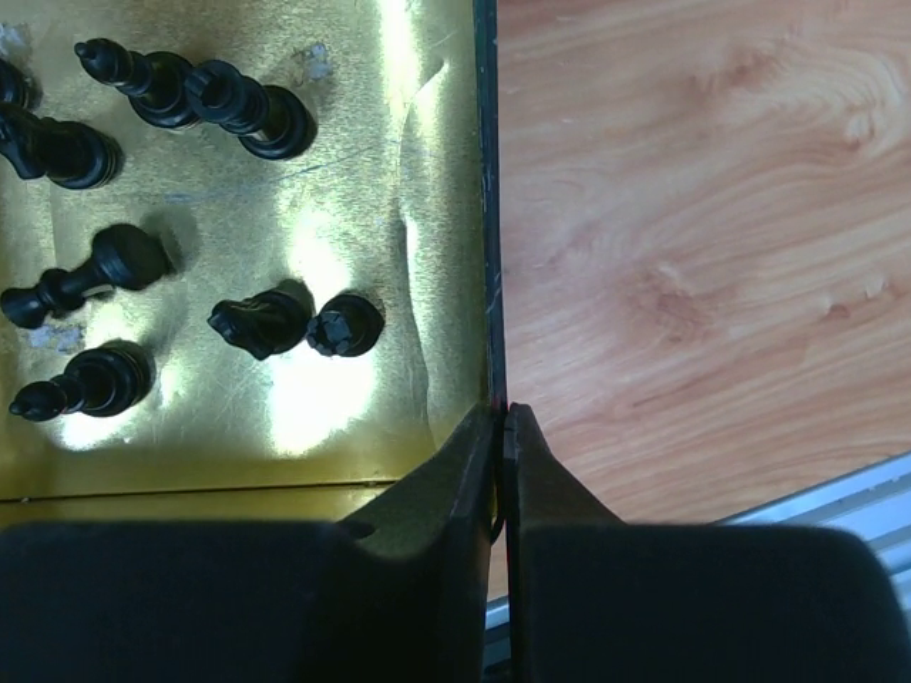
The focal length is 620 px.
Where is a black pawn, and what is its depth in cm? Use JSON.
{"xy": [127, 263], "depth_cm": 17.0}
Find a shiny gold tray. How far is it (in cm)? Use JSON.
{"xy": [353, 216], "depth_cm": 17.0}
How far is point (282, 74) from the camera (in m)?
0.165
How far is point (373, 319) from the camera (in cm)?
17.0
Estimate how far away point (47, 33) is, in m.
0.171
